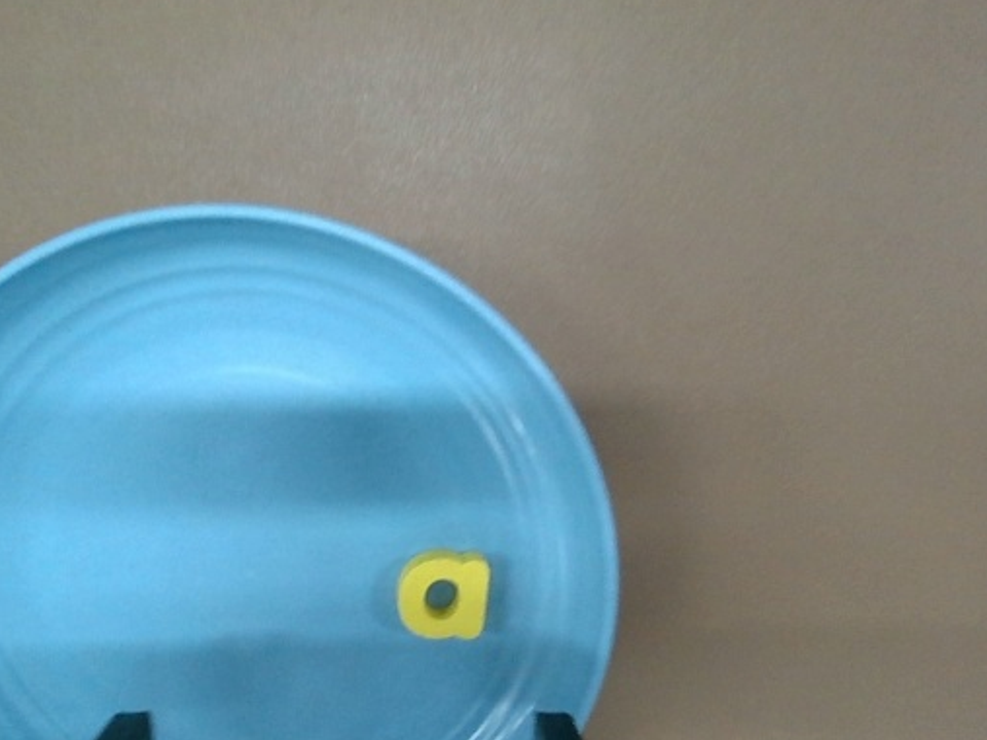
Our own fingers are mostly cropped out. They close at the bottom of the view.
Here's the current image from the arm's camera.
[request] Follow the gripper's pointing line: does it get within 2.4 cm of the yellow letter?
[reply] nope
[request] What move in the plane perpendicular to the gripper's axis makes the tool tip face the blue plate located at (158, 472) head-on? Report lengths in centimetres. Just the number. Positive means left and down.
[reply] [5.4, -5.3]
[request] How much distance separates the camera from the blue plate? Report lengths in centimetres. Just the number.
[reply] 20.9
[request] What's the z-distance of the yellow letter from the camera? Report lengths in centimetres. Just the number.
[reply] 20.8
